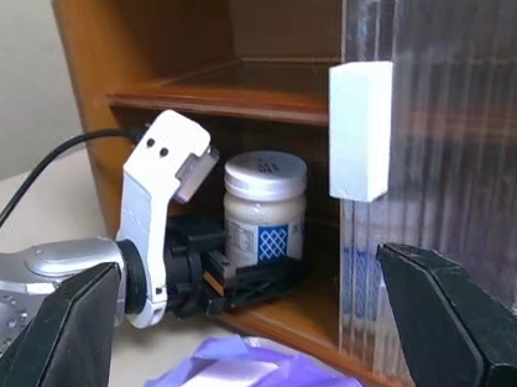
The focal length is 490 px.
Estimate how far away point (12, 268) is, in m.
0.25
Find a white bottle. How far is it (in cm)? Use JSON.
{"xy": [265, 179], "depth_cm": 27.9}
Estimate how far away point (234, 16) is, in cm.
42.8
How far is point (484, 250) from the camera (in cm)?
20.2
